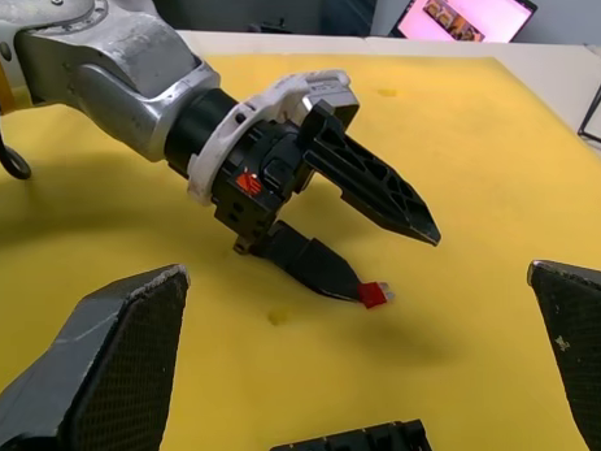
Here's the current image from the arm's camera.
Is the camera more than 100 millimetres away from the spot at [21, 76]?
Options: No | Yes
Yes

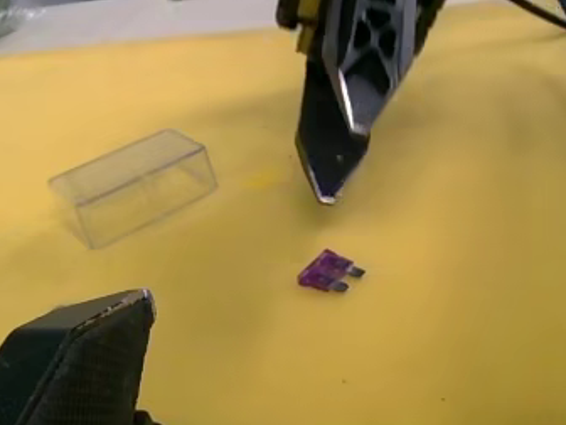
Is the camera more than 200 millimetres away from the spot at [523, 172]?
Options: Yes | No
Yes

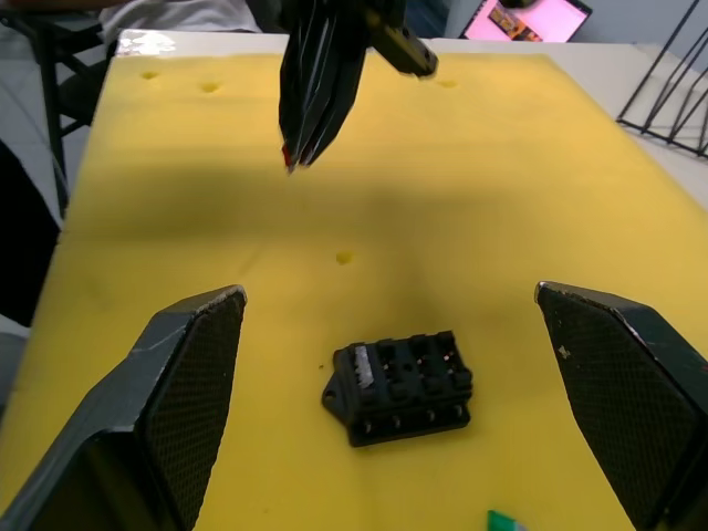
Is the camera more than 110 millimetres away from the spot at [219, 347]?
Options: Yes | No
No

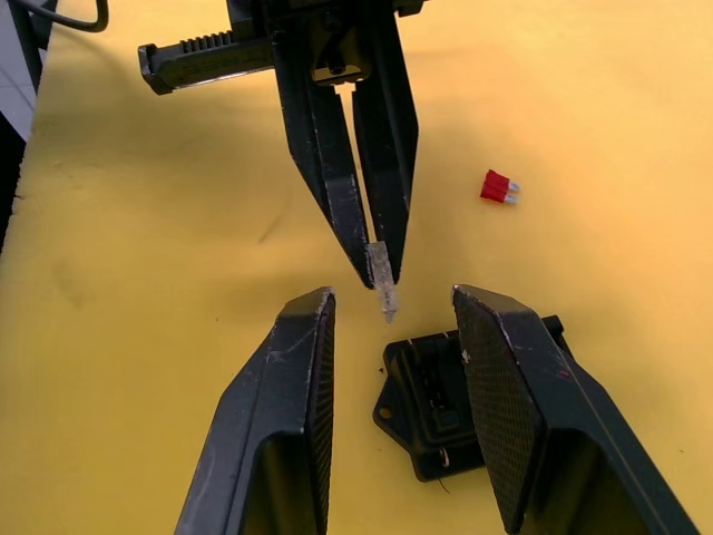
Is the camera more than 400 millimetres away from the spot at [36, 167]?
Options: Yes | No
No

